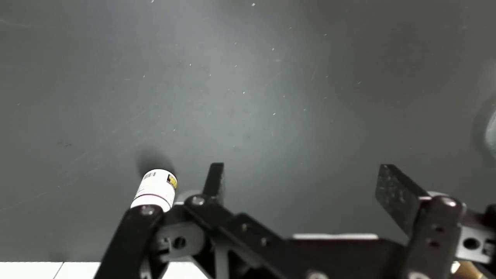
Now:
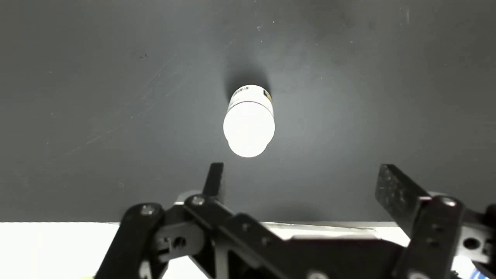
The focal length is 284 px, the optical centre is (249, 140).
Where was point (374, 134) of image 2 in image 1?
[257, 201]
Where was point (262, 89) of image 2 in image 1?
[167, 173]
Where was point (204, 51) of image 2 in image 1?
[120, 144]
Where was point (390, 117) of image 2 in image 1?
[267, 191]
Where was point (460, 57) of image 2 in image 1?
[311, 156]
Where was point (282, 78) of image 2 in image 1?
[184, 164]
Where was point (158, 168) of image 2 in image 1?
[84, 223]
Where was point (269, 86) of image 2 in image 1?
[174, 169]
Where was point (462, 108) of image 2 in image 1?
[317, 186]
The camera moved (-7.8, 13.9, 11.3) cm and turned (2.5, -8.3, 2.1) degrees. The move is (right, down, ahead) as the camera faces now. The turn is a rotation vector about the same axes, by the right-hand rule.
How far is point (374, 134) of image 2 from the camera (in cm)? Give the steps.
Match in image 1: (257, 201)
Lens distortion: small
Without the rotation = (257, 201) rotated by (-2.5, 8.3, -2.1) degrees = (301, 214)
Disparity in y = 214 - 134 = 80 px
Pixels from centre = 214 - 140 = 74 px
Depth = (focal length * move down - pixels from centre * move ahead) / disparity = (284 * 13.9 - 74 * 11.3) / 80 = (3947.6 - 836.2) / 80 = 3111.4 / 80 = 38.9 cm
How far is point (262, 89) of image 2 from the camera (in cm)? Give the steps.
Match in image 1: (167, 173)
Lens distortion: small
Without the rotation = (167, 173) rotated by (-2.5, 8.3, -2.1) degrees = (211, 187)
Disparity in y = 187 - 89 = 98 px
Pixels from centre = 187 - 140 = 47 px
Depth = (focal length * move down - pixels from centre * move ahead) / disparity = (284 * 13.9 - 47 * 11.3) / 98 = (3947.6 - 531.1) / 98 = 3416.5 / 98 = 34.9 cm
